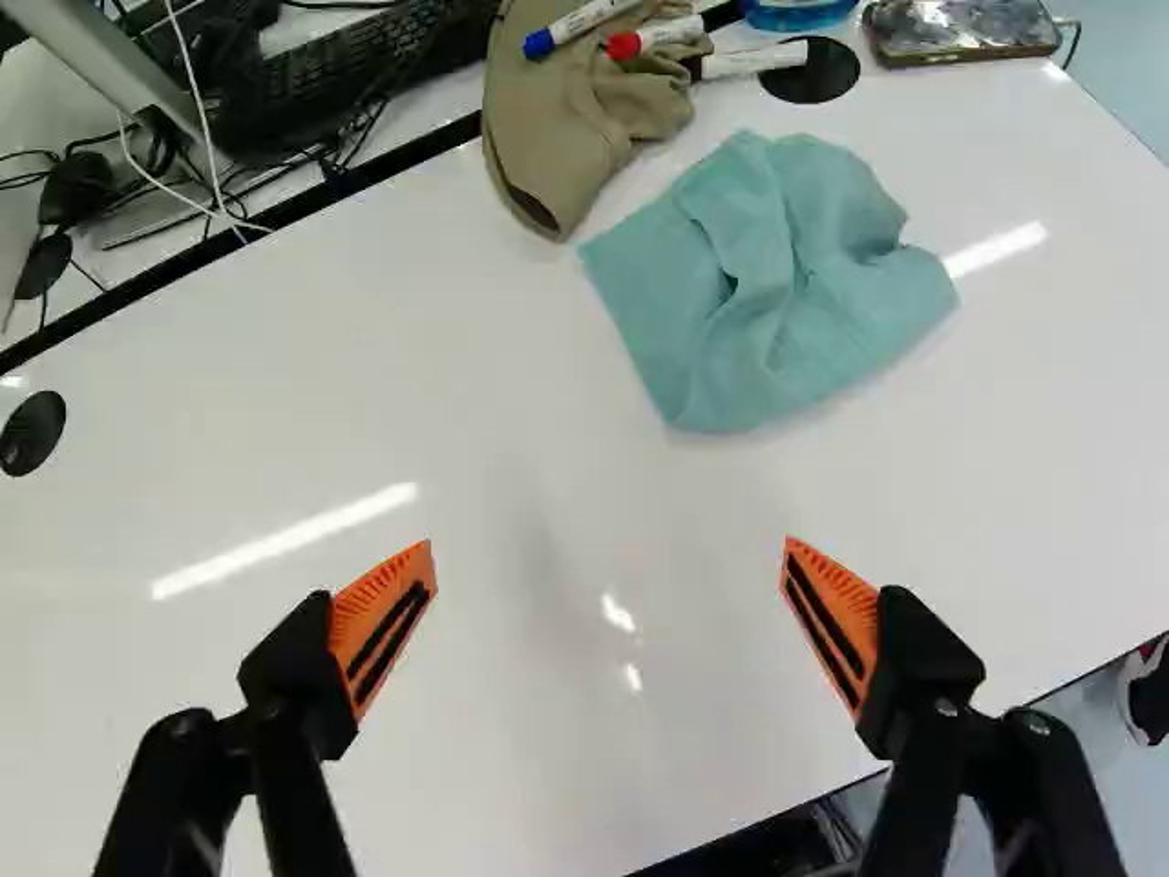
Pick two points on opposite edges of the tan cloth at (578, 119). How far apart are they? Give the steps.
Real span ≈ 19.9 cm
Edges: (483, 119), (689, 119)
Apparent span = 689 - 483 = 206 px
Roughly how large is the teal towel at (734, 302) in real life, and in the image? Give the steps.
Real span ≈ 20.9 cm
Edges: (639, 371), (886, 194)
Apparent span = √((886 - 639)² + (371 - 194)²) = 304 px
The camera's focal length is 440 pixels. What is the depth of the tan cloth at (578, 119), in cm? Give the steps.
Distance = focal length × real span / apparent span = 440 × 19.9 / 206 = 42.5 cm
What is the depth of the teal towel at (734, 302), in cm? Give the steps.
Distance = focal length × real span / apparent span = 440 × 20.9 / 304 = 30.2 cm
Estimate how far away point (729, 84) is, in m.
0.405
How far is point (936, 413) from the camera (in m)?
0.295
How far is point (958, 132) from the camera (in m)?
0.354
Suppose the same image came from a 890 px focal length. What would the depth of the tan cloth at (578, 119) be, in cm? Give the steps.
Distance = focal length × real span / apparent span = 890 × 19.9 / 206 = 86.0 cm
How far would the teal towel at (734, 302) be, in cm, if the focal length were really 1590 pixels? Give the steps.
Distance = focal length × real span / apparent span = 1590 × 20.9 / 304 = 109.3 cm
